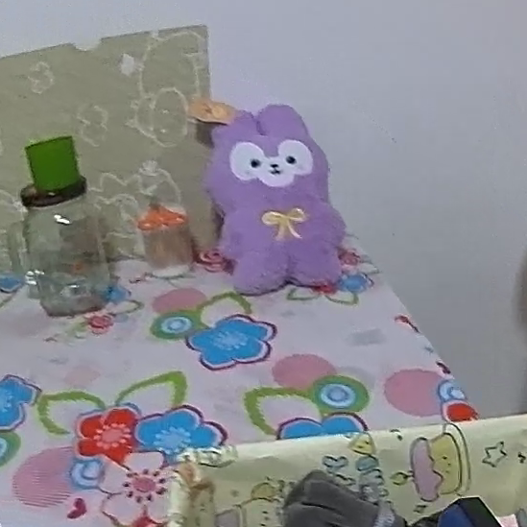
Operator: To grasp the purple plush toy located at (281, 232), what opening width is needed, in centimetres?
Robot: 11.6
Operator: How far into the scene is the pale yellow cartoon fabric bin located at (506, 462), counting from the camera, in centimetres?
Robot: 27.8
